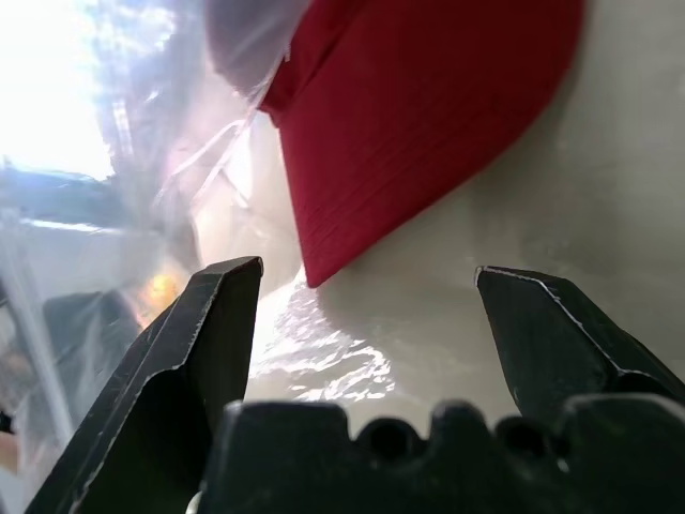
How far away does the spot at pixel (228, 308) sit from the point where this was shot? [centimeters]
About 7.5 centimetres

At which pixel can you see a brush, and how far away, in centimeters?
Not in this picture

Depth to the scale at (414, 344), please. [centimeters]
Not visible

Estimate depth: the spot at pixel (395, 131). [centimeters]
About 11.8 centimetres

